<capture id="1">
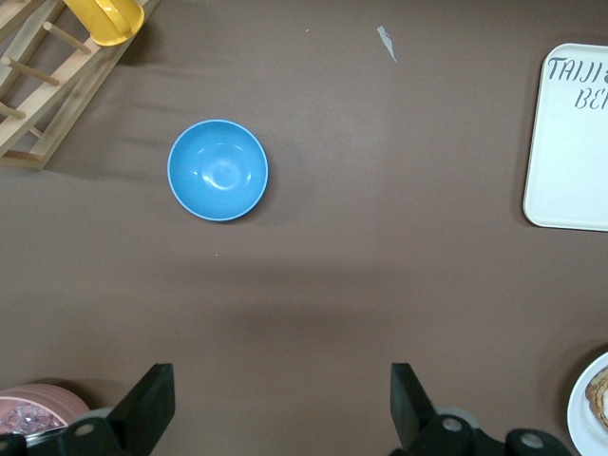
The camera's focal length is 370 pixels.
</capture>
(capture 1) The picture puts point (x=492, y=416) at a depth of 597 mm.
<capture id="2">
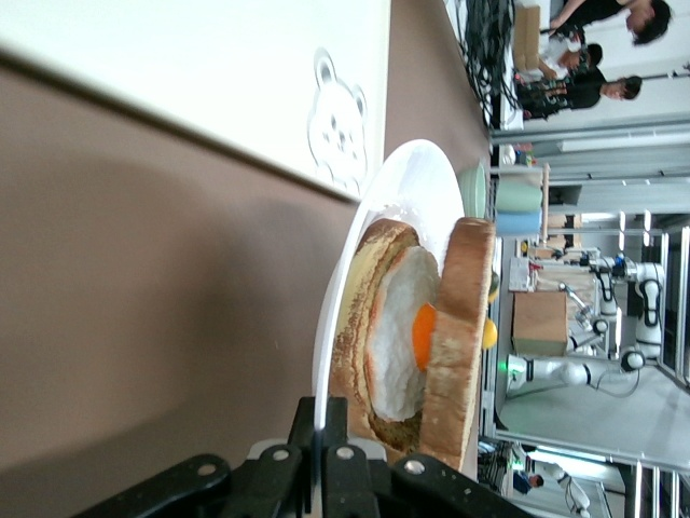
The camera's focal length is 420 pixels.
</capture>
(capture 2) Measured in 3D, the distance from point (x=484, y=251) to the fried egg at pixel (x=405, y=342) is 53 mm.
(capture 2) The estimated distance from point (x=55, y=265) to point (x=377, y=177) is 127 mm.
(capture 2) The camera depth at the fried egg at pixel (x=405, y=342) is 188 mm.
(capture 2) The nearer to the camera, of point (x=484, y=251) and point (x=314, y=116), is point (x=484, y=251).
